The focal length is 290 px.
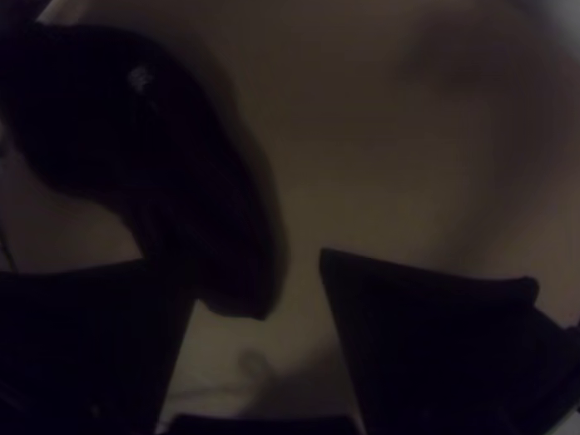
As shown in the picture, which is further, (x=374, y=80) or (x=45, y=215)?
(x=45, y=215)

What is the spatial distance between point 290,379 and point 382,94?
28.2 cm

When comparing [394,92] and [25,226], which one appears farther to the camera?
[25,226]

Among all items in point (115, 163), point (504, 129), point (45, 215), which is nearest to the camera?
point (504, 129)

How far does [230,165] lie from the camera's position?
25.6 centimetres

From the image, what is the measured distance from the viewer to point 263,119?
0.858ft

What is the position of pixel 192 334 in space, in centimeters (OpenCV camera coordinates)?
(-9.5, 12.1, 26.0)

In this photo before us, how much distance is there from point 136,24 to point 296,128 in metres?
0.314

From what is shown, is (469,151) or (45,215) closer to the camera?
(469,151)

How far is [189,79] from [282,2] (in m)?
0.146

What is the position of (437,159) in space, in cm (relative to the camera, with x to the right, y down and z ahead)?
(13.4, -4.9, 23.1)

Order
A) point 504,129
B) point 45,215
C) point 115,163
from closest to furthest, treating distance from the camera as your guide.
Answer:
point 504,129
point 115,163
point 45,215

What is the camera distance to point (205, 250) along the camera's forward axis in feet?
0.810

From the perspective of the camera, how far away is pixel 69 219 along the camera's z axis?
0.990 feet

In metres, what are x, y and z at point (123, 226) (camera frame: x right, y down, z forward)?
(-0.185, 0.015, 0.283)

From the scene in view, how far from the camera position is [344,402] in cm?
23.1

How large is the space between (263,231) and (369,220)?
3.67 inches

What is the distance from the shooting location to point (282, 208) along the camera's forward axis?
0.830 feet

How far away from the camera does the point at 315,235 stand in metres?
0.246

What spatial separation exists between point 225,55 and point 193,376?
1.157 ft

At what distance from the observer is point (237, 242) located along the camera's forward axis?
9.64 inches

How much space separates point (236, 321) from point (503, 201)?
275 mm

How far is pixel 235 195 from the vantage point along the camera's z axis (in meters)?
0.250
